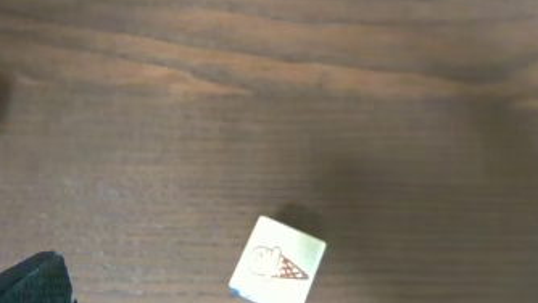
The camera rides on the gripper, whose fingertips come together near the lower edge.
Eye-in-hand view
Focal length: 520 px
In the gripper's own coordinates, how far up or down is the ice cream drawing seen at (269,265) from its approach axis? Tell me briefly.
It's 7.4 cm down.
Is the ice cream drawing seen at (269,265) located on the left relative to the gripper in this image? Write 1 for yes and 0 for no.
1
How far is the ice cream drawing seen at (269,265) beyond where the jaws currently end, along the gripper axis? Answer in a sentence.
For the fingertips to be even with the ice cream drawing seen at (269,265), the arm must advance 9.0 cm.
